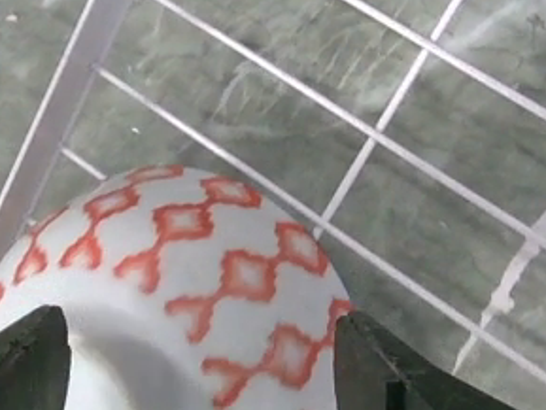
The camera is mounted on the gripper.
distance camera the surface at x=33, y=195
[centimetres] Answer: 28.0 cm.
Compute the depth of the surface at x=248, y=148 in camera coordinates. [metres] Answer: 0.252 m.
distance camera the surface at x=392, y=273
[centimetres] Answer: 23.6 cm.
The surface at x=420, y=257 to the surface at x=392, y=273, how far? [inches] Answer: 0.4 in.
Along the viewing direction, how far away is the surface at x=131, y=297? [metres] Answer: 0.163 m.
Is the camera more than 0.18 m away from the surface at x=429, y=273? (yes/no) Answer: Yes.
